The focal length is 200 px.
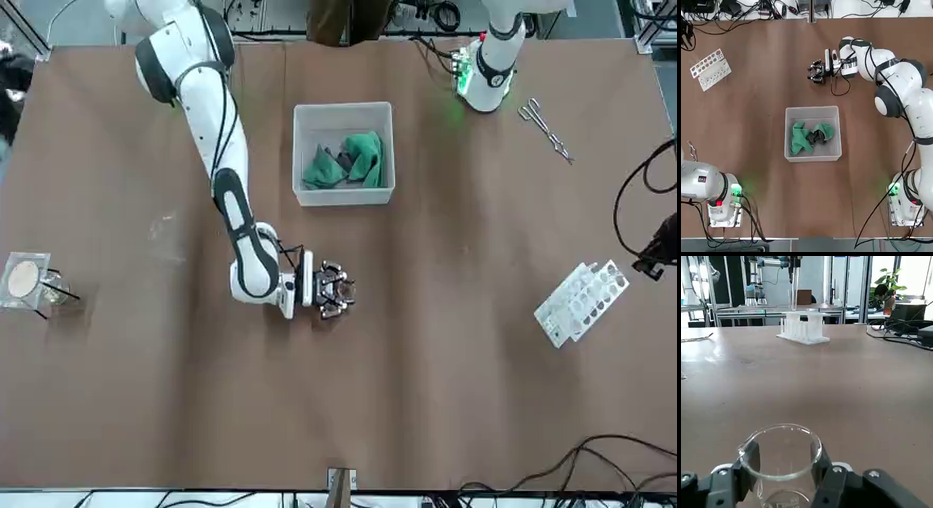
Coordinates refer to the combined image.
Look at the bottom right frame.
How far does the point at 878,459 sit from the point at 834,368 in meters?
0.27

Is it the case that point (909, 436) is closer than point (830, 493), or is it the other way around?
point (830, 493)

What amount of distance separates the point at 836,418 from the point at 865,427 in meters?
0.04

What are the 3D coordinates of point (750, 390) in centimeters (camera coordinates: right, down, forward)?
(-9.4, 1.5, 33.8)

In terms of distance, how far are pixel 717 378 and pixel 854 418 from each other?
0.898 ft

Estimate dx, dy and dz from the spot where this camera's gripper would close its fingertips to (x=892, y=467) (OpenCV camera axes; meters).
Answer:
(0.092, 0.021, 0.029)

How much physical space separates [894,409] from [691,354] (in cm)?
54.4

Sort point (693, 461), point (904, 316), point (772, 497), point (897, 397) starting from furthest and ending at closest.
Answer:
point (904, 316) → point (897, 397) → point (693, 461) → point (772, 497)

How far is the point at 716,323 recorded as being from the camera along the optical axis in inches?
71.38

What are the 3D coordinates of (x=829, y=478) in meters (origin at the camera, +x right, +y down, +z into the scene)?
(0.011, 0.048, 0.102)

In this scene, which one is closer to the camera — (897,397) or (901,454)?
(901,454)

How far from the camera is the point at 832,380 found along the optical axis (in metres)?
0.38

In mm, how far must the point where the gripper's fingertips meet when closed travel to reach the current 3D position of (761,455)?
40

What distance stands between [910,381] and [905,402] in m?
0.10

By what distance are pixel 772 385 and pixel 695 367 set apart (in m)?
0.23

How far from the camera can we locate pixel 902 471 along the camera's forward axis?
179 mm

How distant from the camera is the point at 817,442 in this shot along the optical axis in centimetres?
15.2

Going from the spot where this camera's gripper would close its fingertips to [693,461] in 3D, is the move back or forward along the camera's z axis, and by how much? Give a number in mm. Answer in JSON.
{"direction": "forward", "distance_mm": 30}

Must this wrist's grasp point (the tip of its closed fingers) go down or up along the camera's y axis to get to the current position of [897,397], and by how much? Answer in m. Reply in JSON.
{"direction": "up", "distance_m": 0.032}

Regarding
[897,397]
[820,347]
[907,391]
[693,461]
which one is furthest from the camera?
[820,347]

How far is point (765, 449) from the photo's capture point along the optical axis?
183 millimetres

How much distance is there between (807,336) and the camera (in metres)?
0.69

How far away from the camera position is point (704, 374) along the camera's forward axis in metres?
0.41

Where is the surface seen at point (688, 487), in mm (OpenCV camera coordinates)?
(-57, 51, 94)

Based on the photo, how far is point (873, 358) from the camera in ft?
1.72

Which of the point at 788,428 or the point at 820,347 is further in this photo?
the point at 820,347

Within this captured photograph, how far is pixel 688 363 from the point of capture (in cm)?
48.3
